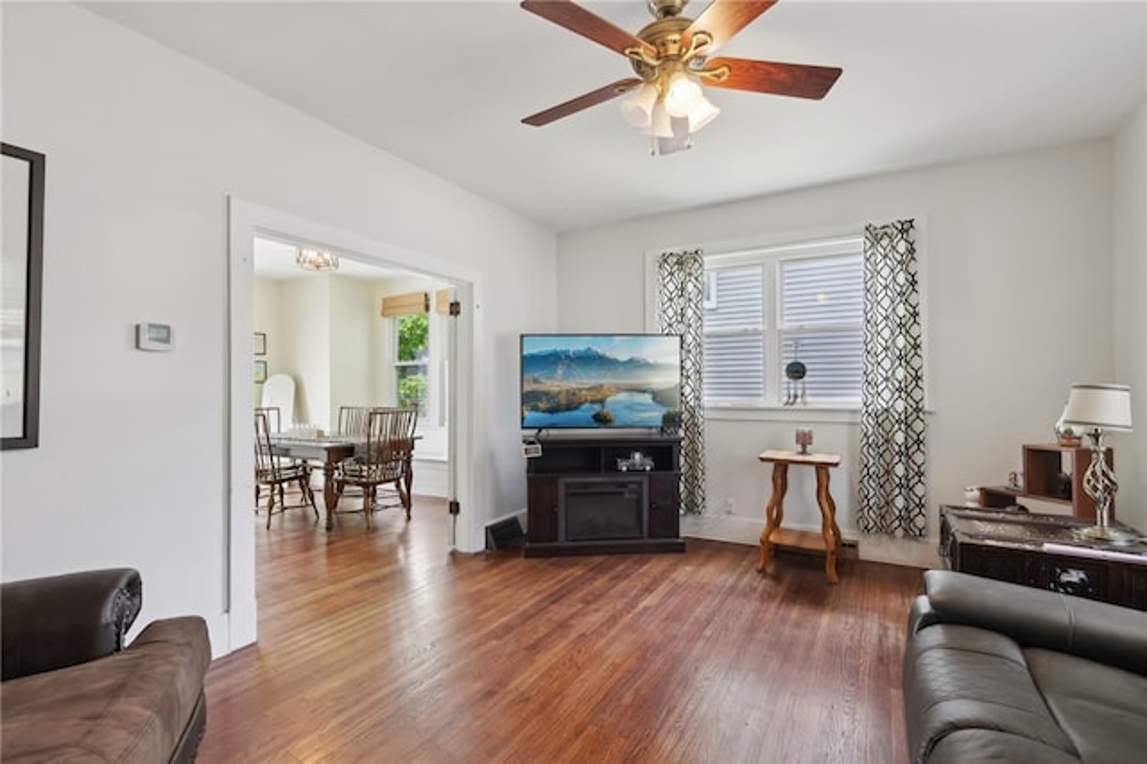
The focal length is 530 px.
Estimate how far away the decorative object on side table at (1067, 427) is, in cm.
261.1
